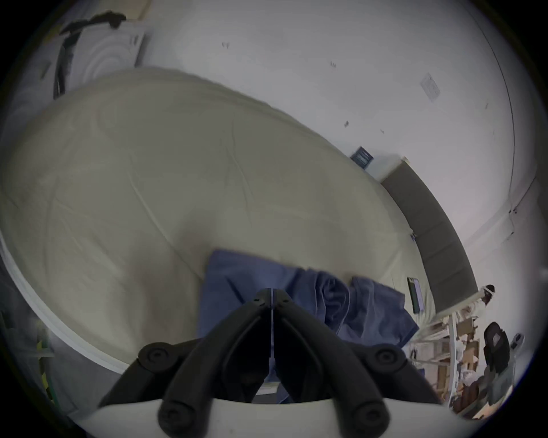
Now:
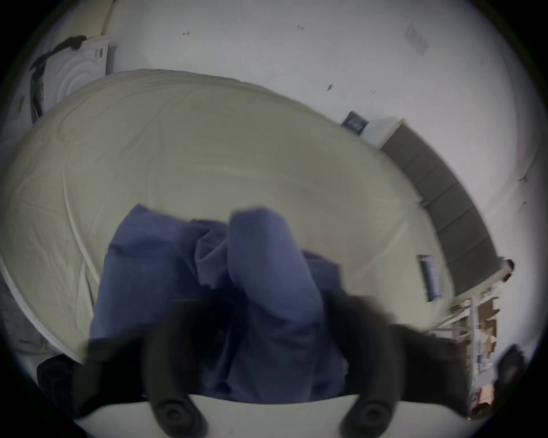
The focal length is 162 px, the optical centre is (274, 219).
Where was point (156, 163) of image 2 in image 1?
[250, 199]
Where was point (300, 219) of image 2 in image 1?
[342, 251]
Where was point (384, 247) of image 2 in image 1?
[385, 271]
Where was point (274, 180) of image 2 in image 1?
[325, 222]
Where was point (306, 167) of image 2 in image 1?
[339, 210]
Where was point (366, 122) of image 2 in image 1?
[371, 158]
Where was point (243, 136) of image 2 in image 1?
[298, 179]
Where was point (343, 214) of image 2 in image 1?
[362, 247]
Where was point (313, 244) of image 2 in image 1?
[349, 268]
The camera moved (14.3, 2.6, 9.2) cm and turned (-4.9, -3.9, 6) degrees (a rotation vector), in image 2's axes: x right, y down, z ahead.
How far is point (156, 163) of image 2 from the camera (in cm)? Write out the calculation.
Same point in image 1: (250, 199)
Lens distortion: too large to triangulate
Depth by eye ≈ 18.6 cm
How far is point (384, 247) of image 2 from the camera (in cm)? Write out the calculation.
Same point in image 1: (385, 271)
Lens distortion: too large to triangulate
Depth by eye ≈ 31.9 cm
